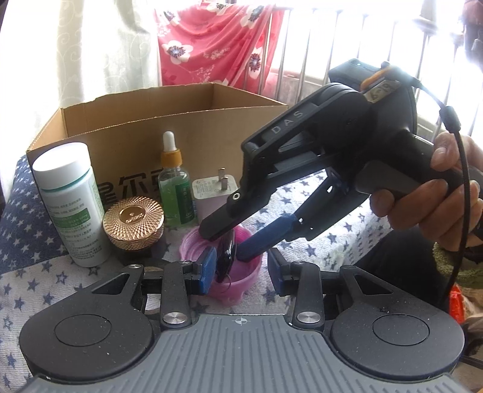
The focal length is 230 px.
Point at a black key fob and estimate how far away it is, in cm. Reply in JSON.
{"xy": [225, 257], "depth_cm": 14.7}
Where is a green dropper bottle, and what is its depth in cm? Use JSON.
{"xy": [175, 187], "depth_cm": 19.4}
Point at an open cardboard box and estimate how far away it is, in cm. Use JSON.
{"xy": [193, 127], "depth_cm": 20.2}
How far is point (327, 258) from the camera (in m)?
0.209
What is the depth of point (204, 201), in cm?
19.1
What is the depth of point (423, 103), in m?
0.618
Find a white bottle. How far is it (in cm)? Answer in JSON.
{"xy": [72, 199], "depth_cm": 12.5}
